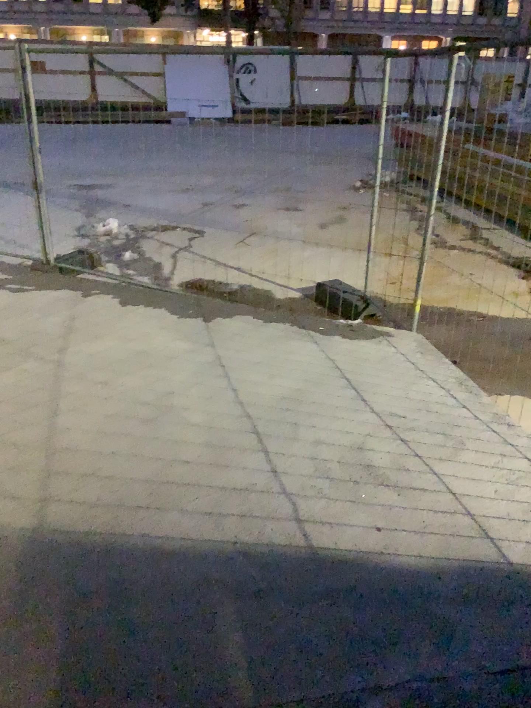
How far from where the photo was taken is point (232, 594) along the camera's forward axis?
182 cm

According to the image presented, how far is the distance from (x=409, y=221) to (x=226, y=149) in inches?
54.2

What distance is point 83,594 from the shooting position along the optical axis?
71.5 inches

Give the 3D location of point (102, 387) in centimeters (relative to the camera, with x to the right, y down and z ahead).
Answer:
(-89, 22, 322)

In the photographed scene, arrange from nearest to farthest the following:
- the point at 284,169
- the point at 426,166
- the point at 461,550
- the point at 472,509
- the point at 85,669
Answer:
the point at 85,669 < the point at 461,550 < the point at 472,509 < the point at 426,166 < the point at 284,169

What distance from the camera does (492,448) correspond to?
102 inches

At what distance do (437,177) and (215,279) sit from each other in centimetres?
190

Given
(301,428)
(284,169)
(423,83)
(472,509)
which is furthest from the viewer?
(284,169)

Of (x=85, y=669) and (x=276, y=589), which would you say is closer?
(x=85, y=669)

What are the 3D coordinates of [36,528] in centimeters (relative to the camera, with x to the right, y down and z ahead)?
(-83, 66, 212)

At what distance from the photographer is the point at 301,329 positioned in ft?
13.2

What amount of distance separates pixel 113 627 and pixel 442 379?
7.20 feet

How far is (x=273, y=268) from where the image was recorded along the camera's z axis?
4.36 m

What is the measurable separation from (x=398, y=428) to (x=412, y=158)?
187 cm

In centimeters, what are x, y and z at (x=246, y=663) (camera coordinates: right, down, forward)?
(-5, 86, 159)

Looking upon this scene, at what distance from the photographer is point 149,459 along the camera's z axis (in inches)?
100

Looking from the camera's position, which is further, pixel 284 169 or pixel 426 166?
pixel 284 169

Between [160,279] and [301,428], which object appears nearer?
[301,428]

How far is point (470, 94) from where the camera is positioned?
3232 mm

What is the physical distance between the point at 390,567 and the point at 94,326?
9.39 feet

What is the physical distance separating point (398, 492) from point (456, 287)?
5.16ft

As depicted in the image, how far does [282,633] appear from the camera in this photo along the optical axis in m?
1.68

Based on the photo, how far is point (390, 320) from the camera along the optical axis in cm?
414
